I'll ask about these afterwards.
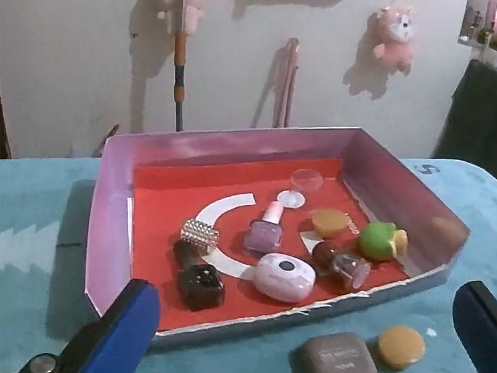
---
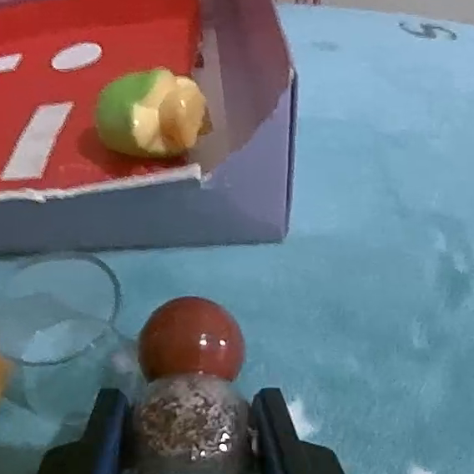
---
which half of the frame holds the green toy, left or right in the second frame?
left
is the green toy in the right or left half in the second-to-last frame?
right
